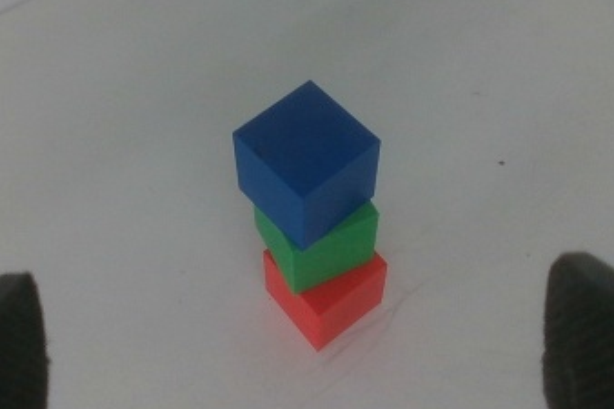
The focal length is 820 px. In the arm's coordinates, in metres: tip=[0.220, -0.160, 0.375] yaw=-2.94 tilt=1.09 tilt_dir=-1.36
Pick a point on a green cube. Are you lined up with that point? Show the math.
Green cube: at (338, 253)
Going straight down, the gripper lands: below the picture
Offset right in the picture: about 0.015 m
Offset up in the picture: about 0.166 m
Picture right, in the arm's axes = (cos(yaw), sin(yaw)) = (cos(-2.94), sin(-2.94)) = (-0.980, -0.200)
Picture up, in the arm's axes = (-sin(yaw), cos(yaw)) = (0.200, -0.980)
Move = offset right * picture right + offset up * picture up = 0.015 * (-0.980, -0.200) + 0.166 * (0.200, -0.980) = (0.019, -0.166) m
Goal = tip + move = (0.220, -0.160) + (0.019, -0.166) = (0.239, -0.326) m
Length of the move = sqrt(0.019^2 + (-0.166)^2) = 0.167 m
Lined up (within 0.02 m)? 0.167 >= 0.02, so no
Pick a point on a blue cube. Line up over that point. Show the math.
Blue cube: at (306, 146)
Going straight down, the gripper lands: below the picture
Offset right in the picture: about 0.002 m
Offset up in the picture: about 0.178 m
Picture right, in the arm's axes = (cos(yaw), sin(yaw)) = (cos(-2.94), sin(-2.94)) = (-0.980, -0.200)
Picture up, in the arm's axes = (-sin(yaw), cos(yaw)) = (0.200, -0.980)
Move = offset right * picture right + offset up * picture up = 0.002 * (-0.980, -0.200) + 0.178 * (0.200, -0.980) = (0.034, -0.175) m
Goal = tip + move = (0.220, -0.160) + (0.034, -0.175) = (0.254, -0.335) m
Length of the move = sqrt(0.034^2 + (-0.175)^2) = 0.178 m
Lined up already (within 0.02 m)? 0.178 >= 0.02, so no
